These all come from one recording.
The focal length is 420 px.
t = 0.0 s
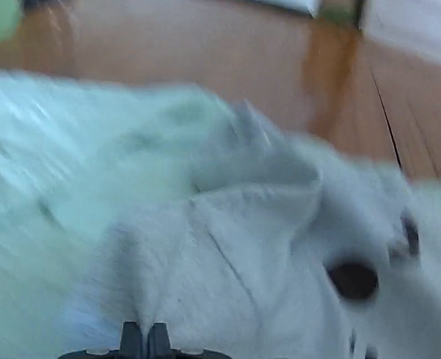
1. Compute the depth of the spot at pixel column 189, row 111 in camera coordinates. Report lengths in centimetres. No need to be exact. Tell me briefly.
The spot at pixel column 189, row 111 sits about 45 centimetres away.
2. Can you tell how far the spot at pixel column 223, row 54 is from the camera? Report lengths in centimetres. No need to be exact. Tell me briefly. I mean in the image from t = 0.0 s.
Estimated at 83 centimetres.
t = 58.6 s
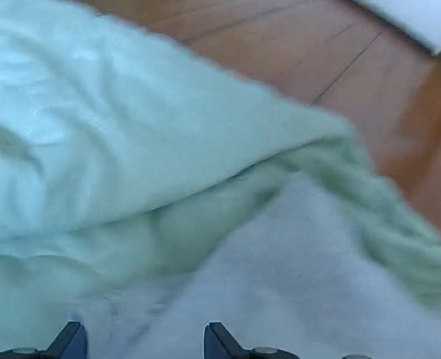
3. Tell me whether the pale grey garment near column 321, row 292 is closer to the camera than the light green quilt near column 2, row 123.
No.
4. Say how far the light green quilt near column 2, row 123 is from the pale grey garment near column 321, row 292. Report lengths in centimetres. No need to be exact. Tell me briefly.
Around 21 centimetres, point to point.
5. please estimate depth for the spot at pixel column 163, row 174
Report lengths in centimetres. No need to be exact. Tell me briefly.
I'd say 25 centimetres.
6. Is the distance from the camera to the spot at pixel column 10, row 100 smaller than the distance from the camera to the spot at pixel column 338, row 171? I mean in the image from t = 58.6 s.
Yes.
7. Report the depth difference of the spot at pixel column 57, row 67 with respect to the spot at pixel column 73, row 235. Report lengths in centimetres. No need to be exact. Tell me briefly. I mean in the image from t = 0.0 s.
Approximately 39 centimetres.
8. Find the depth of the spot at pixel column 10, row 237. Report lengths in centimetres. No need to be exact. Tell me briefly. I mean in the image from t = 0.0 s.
The spot at pixel column 10, row 237 sits about 28 centimetres away.
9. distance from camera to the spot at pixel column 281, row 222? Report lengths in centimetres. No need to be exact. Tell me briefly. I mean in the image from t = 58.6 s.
The camera is 28 centimetres from the spot at pixel column 281, row 222.
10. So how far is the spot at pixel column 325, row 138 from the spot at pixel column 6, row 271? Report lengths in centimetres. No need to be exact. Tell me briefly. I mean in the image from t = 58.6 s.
roughly 27 centimetres
